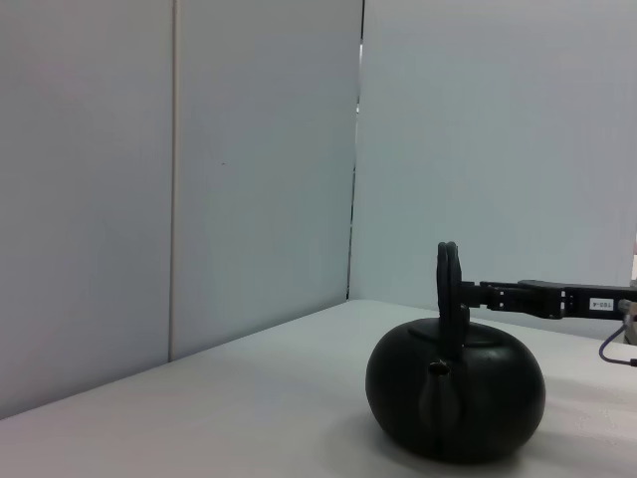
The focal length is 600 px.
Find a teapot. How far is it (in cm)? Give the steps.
Position in the image: (454, 385)
Edge pixels: (375, 419), (501, 330)
Span in the image = √((501 − 375)² + (419 − 330)²) = 154 px
Actual span ≈ 11.3 cm
Distance from the camera = focal length × actual span ÷ span in the image = 600 × 11.3 ÷ 154 = 44.0 cm
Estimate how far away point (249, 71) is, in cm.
71.6
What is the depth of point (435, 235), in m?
0.928
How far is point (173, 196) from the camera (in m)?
0.629
